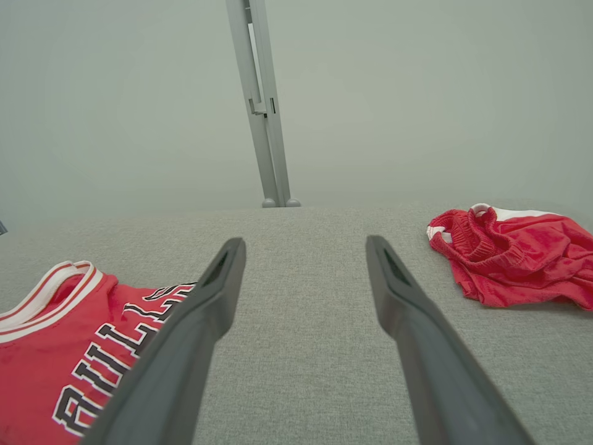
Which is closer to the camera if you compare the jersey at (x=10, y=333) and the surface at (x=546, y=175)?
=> the jersey at (x=10, y=333)
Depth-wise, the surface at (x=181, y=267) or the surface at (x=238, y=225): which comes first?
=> the surface at (x=181, y=267)
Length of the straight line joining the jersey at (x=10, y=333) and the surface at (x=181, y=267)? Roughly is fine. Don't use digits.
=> seventeen centimetres
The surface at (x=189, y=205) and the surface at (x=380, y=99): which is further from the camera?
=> the surface at (x=189, y=205)
